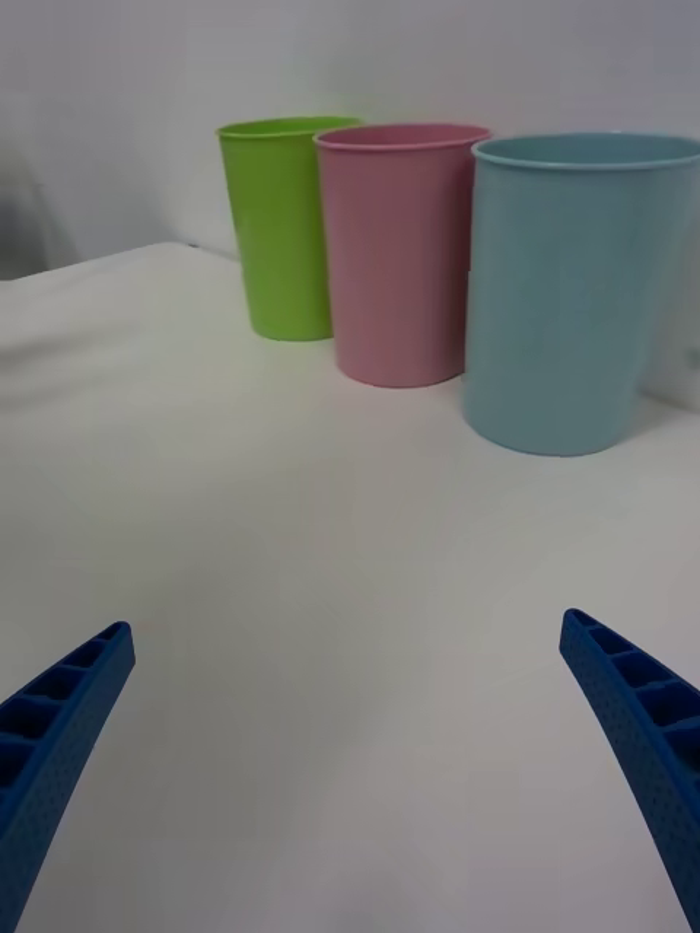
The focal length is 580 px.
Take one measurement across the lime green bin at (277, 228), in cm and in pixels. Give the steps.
True size ≈ 26.8 cm
Edge pixels: (288, 119), (303, 341)
Apparent size = sqrt((303 - 288)^2 + (341 - 119)^2) = 223 px
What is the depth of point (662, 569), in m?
0.370
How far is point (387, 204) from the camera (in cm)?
48.2
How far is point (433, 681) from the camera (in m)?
0.315
